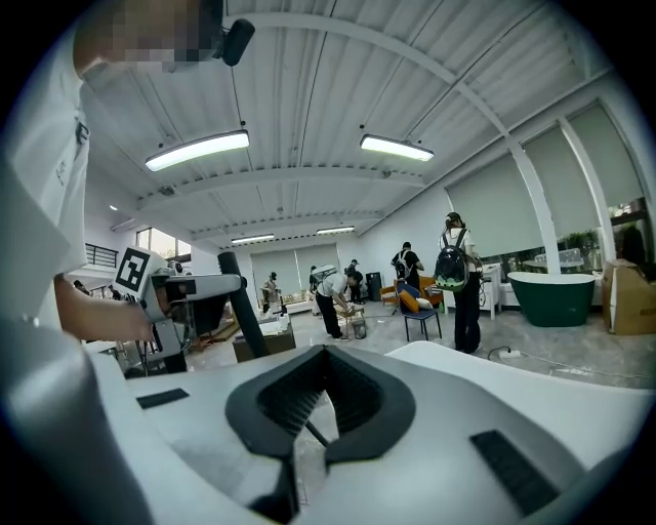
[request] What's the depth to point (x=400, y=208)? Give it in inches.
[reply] 150.0in
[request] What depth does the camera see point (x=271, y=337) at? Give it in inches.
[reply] 40.1in
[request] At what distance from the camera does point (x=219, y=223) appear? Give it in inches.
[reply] 123.6in
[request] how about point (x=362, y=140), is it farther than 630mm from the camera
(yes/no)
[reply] yes
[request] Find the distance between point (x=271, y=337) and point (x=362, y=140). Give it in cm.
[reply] 208.5cm
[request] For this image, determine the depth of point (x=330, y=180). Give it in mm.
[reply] 2557mm
